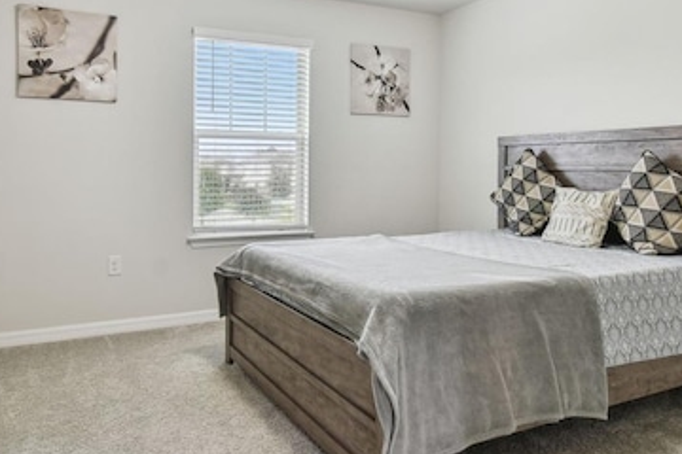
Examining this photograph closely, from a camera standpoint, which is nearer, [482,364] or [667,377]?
[482,364]

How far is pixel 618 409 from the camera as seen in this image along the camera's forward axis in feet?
8.89

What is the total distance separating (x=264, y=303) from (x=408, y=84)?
8.87ft

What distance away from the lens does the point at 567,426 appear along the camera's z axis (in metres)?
2.49

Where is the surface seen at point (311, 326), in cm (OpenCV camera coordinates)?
(-12, 37, 222)

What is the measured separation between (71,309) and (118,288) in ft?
1.01

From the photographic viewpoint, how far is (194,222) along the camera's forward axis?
3905 mm

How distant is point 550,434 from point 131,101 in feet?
9.88

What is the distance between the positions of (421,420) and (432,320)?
299 millimetres

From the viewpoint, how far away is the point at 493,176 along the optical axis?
4.34m

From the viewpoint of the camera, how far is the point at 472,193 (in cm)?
455

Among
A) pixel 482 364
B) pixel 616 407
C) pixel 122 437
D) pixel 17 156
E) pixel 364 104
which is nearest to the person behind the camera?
pixel 482 364

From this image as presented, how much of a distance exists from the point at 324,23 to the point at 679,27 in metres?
2.31

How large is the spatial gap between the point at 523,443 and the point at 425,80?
126 inches

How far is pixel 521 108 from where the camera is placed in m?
4.10

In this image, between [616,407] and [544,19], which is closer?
[616,407]

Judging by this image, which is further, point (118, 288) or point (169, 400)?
point (118, 288)

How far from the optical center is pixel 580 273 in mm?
2359

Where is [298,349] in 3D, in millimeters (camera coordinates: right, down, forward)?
(-176, 479, 2319)

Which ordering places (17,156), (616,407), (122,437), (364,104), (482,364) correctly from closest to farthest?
(482,364)
(122,437)
(616,407)
(17,156)
(364,104)

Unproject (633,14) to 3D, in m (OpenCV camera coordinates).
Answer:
(1.70, -1.25, 3.30)

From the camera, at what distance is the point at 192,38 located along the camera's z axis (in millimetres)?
3765

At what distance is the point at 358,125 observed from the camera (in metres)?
4.49
